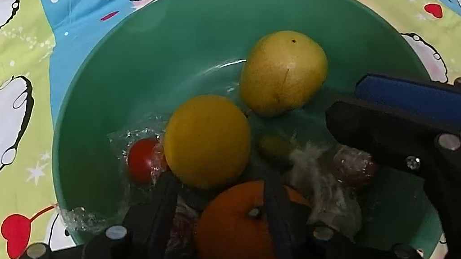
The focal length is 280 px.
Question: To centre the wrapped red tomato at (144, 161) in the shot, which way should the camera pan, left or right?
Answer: Left.

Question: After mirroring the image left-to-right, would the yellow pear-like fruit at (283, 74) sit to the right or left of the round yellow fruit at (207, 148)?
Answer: Left.

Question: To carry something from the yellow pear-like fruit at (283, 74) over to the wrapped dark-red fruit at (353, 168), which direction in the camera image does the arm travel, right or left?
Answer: Right.

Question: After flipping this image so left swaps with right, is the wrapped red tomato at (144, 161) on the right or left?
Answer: Right.

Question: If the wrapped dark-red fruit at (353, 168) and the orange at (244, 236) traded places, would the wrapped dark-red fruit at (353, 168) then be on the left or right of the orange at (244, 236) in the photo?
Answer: Left.

